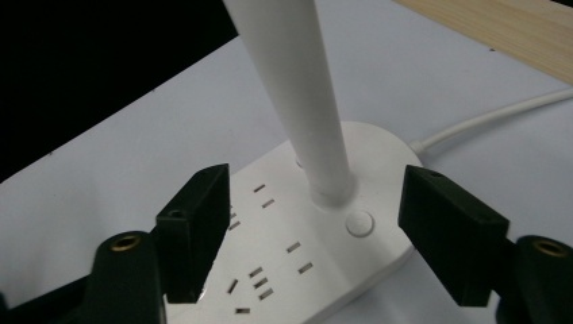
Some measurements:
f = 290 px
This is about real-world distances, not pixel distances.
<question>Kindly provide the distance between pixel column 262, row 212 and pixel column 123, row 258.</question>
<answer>116 millimeters</answer>
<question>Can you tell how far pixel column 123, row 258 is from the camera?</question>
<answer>61 millimeters</answer>
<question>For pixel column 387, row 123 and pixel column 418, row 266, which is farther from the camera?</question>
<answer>pixel column 387, row 123</answer>
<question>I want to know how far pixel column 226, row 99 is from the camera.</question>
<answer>286 millimeters</answer>
